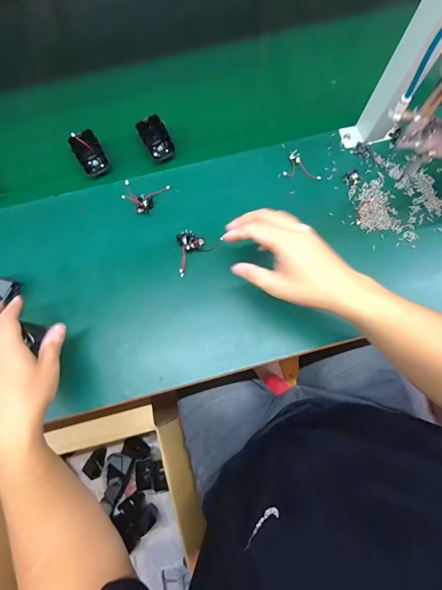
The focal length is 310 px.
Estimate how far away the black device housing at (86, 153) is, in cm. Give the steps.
Endpoints: (73, 132), (97, 177)
Real size ~ 8.3 cm
Size in the image = sqrt((97 - 73)**2 + (177 - 132)**2) = 51 px
Distance = focal length * real size / size in the image = 310 * 8.3 / 51 = 50.5 cm
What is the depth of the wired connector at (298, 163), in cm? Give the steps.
Endpoints: (293, 150), (320, 180)
Real size ~ 6.7 cm
Size in the image = sqrt((320 - 293)**2 + (180 - 150)**2) = 40 px
Distance = focal length * real size / size in the image = 310 * 6.7 / 40 = 51.9 cm
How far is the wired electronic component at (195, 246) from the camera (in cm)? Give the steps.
Endpoints: (179, 274), (221, 237)
Real size ~ 8.7 cm
Size in the image = sqrt((221 - 179)**2 + (274 - 237)**2) = 56 px
Distance = focal length * real size / size in the image = 310 * 8.7 / 56 = 48.2 cm
